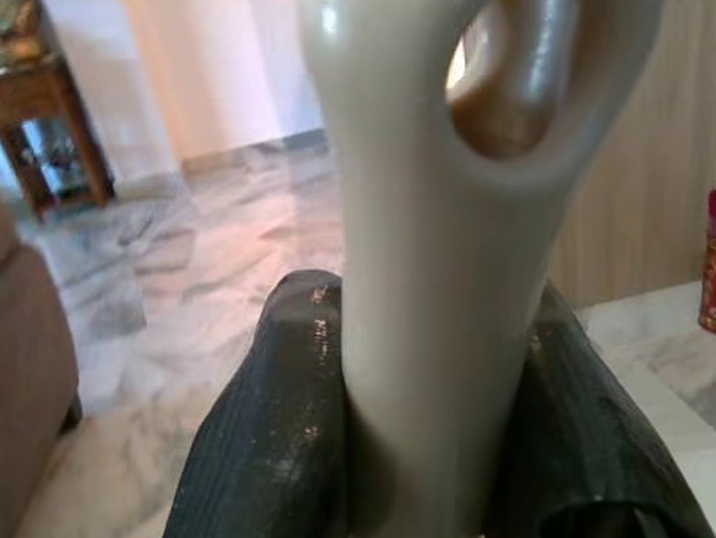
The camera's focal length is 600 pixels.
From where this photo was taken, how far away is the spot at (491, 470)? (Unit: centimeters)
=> About 6.9 cm from the camera.
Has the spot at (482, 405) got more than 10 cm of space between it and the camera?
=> nope
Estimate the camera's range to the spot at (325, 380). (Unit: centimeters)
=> Maybe 6.3 cm.
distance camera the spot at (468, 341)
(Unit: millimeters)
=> I'd estimate 58 mm.
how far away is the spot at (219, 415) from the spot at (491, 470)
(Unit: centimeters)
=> 3.2 cm or so.
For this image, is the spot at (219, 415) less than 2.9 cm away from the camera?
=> nope
